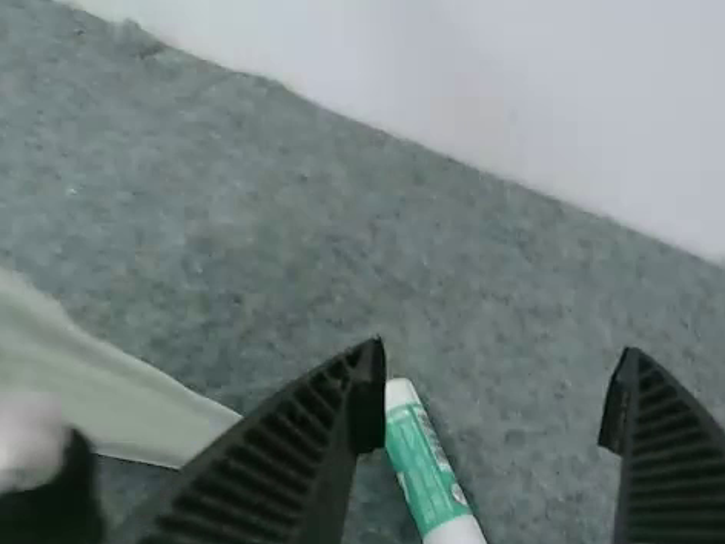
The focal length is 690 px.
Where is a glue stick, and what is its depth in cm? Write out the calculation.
Pixel: (430, 478)
Edges: (406, 500), (455, 478)
Size in the image = sqrt((455 - 406)**2 + (500 - 478)**2) = 54 px
Real size ~ 1.9 cm
Depth = focal length * real size / size in the image = 690 * 1.9 / 54 = 24.3 cm
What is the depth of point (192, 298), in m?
0.31
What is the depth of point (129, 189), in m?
0.36
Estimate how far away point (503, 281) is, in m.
0.34
